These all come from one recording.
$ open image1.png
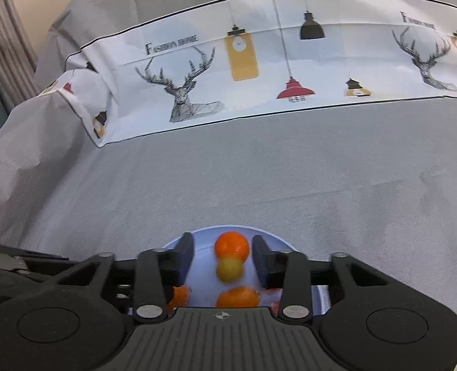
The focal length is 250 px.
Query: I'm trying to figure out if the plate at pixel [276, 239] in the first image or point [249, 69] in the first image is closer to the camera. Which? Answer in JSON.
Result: {"estimate": "plate at pixel [276, 239] in the first image"}
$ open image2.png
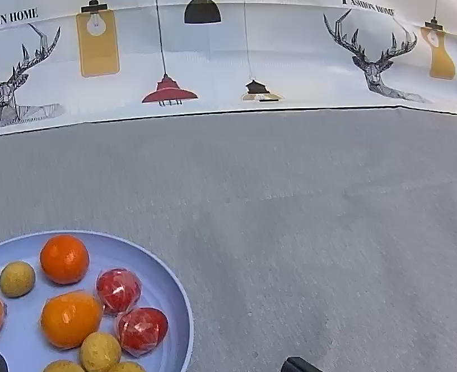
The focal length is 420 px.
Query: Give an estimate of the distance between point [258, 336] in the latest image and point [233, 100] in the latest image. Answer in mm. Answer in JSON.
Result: {"estimate_mm": 416}
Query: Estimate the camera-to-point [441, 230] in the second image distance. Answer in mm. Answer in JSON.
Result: {"estimate_mm": 390}
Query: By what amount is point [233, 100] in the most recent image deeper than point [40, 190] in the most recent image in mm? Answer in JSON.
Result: {"estimate_mm": 207}
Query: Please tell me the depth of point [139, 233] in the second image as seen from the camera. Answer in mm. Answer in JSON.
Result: {"estimate_mm": 361}
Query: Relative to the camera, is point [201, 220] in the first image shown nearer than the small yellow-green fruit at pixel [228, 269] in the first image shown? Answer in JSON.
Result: {"estimate": false}
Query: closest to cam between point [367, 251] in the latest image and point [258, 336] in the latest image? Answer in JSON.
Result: {"estimate": "point [258, 336] in the latest image"}
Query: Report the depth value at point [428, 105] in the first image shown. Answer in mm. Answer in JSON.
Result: {"estimate_mm": 372}
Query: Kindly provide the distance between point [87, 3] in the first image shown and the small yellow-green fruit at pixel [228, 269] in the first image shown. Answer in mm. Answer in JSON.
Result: {"estimate_mm": 715}
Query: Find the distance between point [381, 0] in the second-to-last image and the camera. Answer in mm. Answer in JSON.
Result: {"estimate_mm": 362}
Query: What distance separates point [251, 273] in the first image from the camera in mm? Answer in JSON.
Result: {"estimate_mm": 254}
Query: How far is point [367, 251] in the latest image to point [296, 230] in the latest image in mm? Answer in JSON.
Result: {"estimate_mm": 68}
